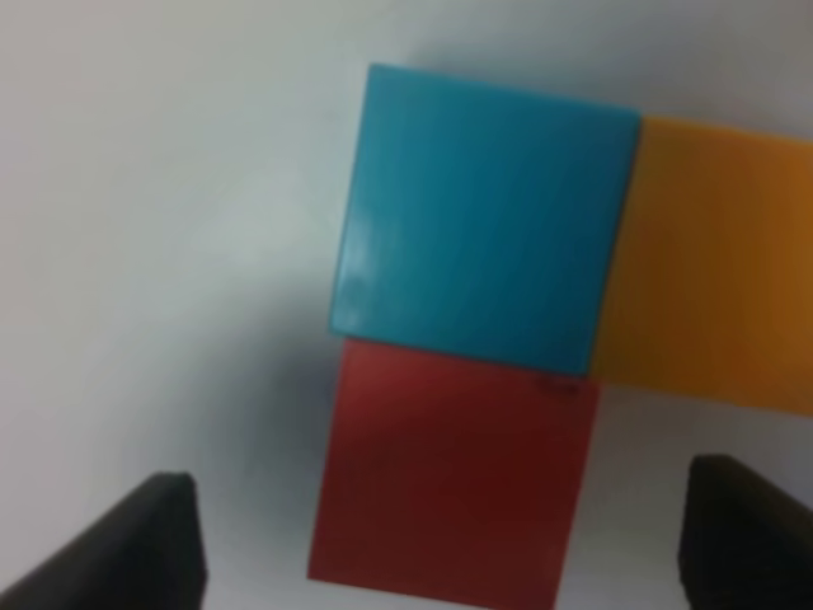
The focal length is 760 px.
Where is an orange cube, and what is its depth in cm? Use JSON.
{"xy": [724, 267], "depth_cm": 12.0}
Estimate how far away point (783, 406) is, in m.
0.122
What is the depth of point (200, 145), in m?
0.157
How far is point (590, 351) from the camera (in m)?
0.119
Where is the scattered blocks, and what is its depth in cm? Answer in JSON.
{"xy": [489, 370], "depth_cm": 11.9}
